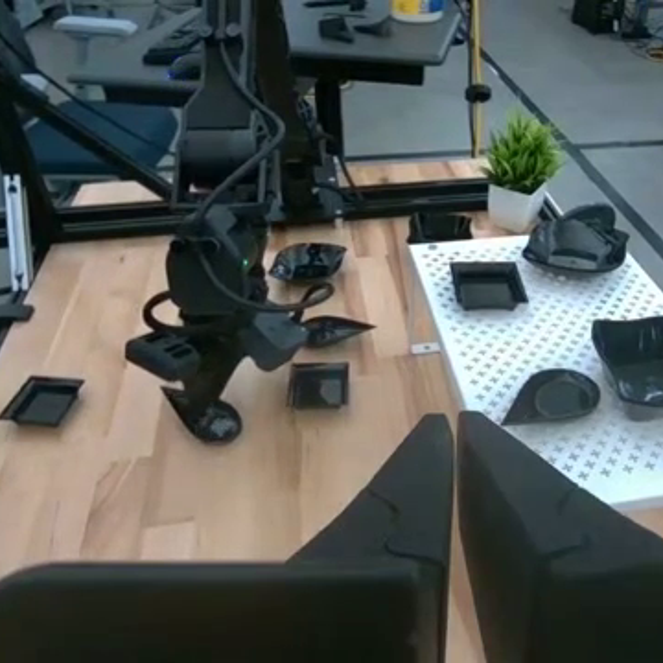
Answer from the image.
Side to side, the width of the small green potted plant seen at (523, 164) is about 8.4 cm.
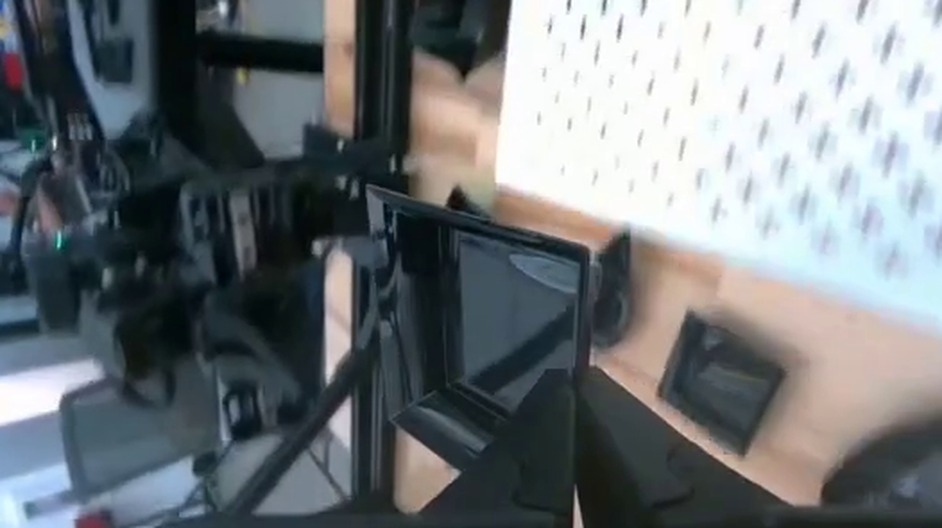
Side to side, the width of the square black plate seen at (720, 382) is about 5.8 cm.
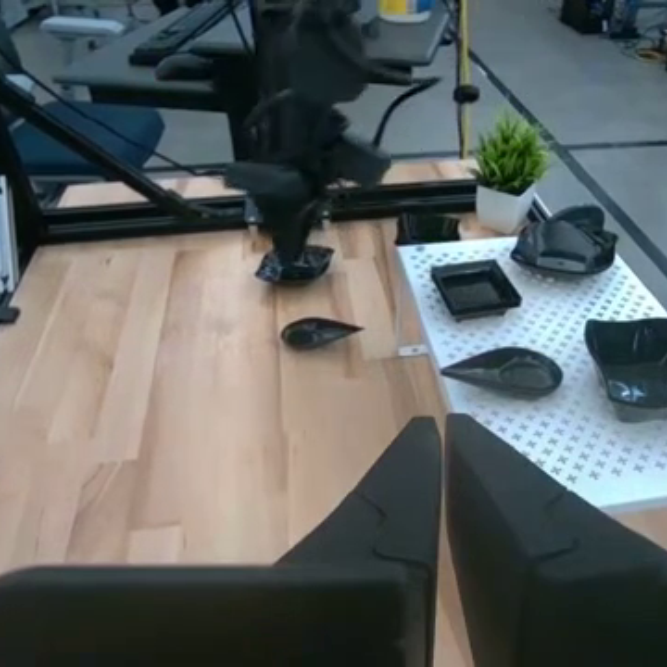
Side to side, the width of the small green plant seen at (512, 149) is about 10.1 cm.
